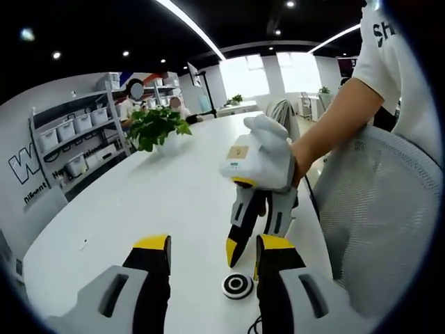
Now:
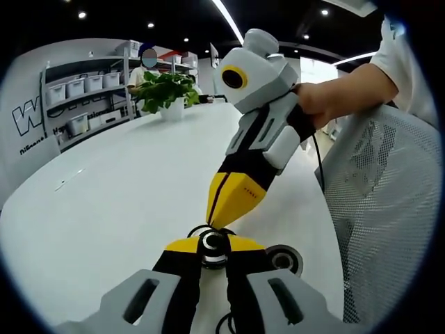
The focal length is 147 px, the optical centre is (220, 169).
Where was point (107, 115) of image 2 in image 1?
[103, 151]
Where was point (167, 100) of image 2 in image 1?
[160, 137]
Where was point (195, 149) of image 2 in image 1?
[200, 193]
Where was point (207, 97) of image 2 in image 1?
[196, 116]
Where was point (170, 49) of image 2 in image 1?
[149, 73]
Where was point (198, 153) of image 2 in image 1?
[204, 197]
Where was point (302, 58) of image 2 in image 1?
[278, 54]
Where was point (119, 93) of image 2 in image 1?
[110, 127]
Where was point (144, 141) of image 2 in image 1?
[149, 187]
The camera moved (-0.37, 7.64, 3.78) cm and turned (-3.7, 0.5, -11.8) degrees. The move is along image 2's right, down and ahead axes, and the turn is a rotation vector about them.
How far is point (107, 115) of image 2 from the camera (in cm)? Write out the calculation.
Match in image 1: (103, 151)
Lens distortion: too large to triangulate
Depth by eye ≈ 171.9 cm
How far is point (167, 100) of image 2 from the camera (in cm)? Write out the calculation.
Match in image 1: (160, 137)
Lens distortion: too large to triangulate
Depth by eye ≈ 66.0 cm
